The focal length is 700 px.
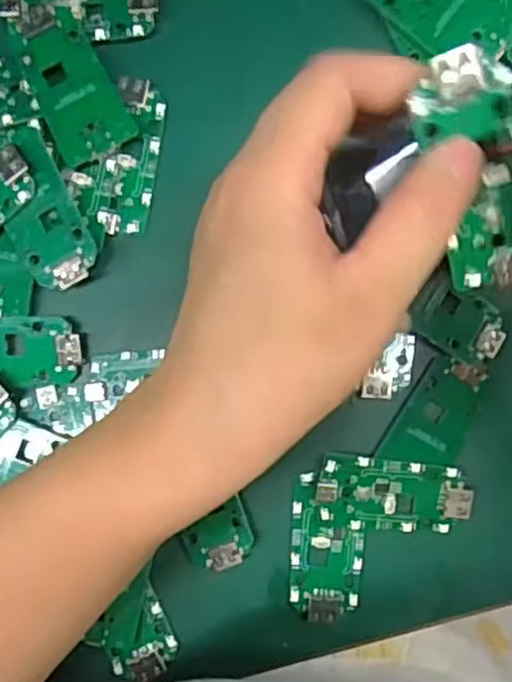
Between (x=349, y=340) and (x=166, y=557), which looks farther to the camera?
(x=166, y=557)

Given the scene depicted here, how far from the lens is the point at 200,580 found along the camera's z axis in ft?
0.970

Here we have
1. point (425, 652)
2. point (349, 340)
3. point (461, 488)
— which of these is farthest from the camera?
point (425, 652)

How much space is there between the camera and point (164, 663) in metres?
0.294

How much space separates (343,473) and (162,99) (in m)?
0.173

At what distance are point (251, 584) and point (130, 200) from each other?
0.561 ft

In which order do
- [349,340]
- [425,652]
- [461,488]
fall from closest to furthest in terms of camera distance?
[349,340], [461,488], [425,652]

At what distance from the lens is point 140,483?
185 millimetres

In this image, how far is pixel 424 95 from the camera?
19.2cm

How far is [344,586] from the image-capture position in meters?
0.290

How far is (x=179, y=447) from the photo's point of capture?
18.3 cm

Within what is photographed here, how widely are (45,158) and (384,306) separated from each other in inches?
6.96

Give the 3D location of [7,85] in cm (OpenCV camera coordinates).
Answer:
(-10.2, -10.5, 30.5)

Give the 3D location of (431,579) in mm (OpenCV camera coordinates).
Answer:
(74, 101, 288)

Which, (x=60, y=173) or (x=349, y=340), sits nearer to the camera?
(x=349, y=340)

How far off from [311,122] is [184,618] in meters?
0.213

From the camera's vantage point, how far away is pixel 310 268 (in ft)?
0.577

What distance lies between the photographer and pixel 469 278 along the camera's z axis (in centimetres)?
20.4

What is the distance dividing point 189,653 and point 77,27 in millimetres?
264

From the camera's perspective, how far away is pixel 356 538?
291 mm

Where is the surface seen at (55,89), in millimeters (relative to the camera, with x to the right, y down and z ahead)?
(-80, -101, 296)

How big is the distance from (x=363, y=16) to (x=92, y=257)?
153mm
